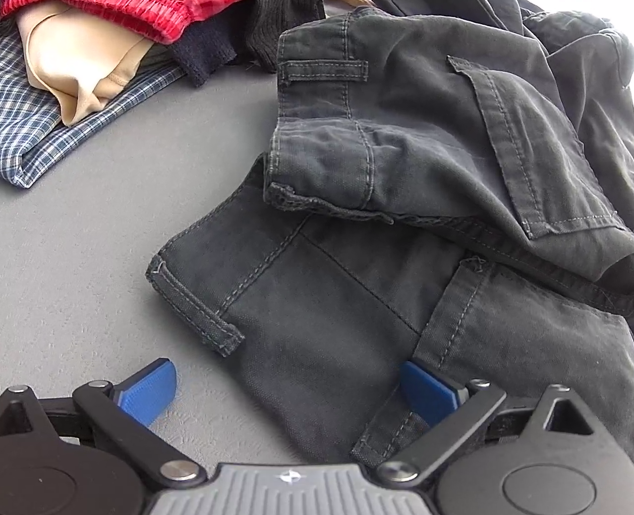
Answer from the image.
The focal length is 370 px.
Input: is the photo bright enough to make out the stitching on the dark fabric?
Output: yes, it's well lit and the stitching shows up clearly.
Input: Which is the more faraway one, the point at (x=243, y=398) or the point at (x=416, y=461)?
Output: the point at (x=243, y=398)
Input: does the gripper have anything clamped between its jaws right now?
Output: no, the jaws are open
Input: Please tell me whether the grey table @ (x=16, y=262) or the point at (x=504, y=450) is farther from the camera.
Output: the grey table @ (x=16, y=262)
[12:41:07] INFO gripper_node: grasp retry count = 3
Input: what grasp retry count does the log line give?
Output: the log gives a grasp retry count of 3.
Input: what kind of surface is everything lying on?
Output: a plain grey flat surface
